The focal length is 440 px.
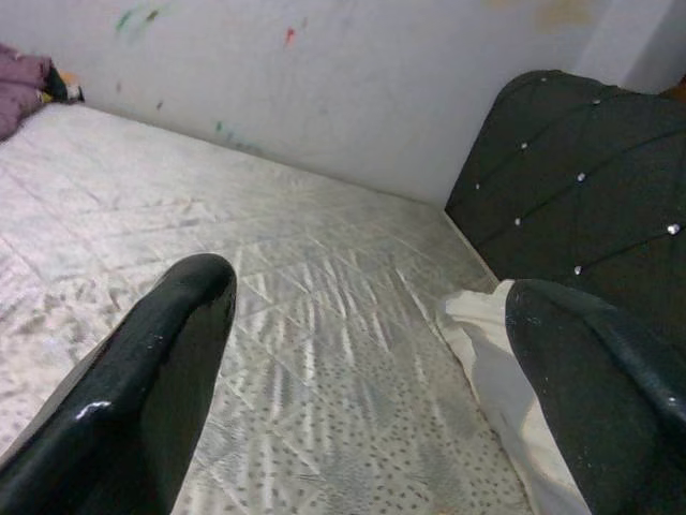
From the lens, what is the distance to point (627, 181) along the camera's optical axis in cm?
93.5

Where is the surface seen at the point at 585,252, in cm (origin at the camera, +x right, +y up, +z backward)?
(54.9, 0.6, -99.6)

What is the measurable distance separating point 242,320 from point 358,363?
0.213 metres

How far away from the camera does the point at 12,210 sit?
0.795 m

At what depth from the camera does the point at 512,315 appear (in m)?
0.104

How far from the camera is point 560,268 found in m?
1.058

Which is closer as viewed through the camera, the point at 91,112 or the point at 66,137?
the point at 66,137

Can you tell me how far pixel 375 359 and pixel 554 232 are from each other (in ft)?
2.039

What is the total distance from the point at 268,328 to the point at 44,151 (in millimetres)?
739

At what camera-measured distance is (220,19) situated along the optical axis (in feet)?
4.296

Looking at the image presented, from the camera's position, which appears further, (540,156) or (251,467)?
(540,156)

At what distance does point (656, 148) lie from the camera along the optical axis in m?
0.898

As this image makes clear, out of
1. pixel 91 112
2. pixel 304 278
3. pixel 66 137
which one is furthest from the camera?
pixel 91 112

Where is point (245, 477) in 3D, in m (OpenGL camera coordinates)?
(-0.119, -0.263, -0.511)

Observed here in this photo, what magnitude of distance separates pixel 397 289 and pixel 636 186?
553 mm

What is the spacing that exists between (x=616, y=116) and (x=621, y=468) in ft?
3.866

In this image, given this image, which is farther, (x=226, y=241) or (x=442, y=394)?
(x=226, y=241)

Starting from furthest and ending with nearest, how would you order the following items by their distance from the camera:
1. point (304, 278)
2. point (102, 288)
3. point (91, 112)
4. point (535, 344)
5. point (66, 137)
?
point (91, 112), point (66, 137), point (304, 278), point (102, 288), point (535, 344)

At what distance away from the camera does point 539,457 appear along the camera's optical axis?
1.952 ft

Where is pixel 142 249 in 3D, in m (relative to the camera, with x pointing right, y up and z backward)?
(-0.389, 0.011, -0.823)

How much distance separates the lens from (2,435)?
462mm

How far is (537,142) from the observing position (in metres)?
1.234

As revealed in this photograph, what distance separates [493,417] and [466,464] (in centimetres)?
9.9
